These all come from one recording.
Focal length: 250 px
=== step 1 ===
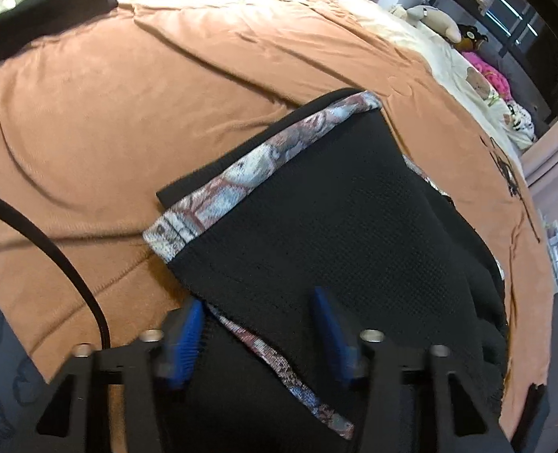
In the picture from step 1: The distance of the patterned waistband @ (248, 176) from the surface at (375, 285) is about 8cm.
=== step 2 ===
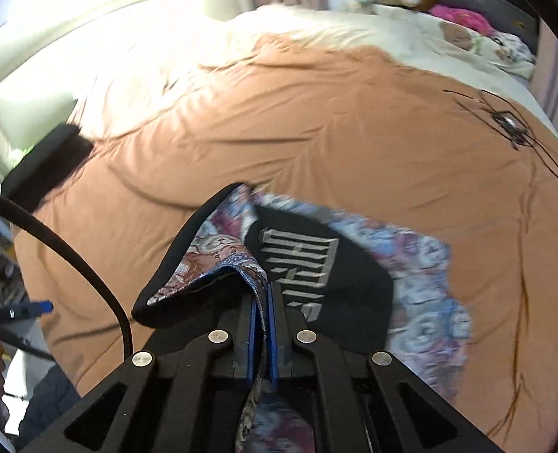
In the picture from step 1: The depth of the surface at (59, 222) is 12cm.
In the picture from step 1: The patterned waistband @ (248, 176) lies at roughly 13cm from the camera.
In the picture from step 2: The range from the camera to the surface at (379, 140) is 36cm.
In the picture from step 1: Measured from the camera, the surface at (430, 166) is 29cm away.
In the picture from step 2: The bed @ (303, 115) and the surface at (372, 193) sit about 20cm from each other.
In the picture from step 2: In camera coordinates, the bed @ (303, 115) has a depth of 42cm.
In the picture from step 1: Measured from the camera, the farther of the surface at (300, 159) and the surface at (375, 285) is the surface at (300, 159).
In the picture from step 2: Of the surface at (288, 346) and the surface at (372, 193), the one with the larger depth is the surface at (372, 193).
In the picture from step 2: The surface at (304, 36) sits 69cm from the camera.
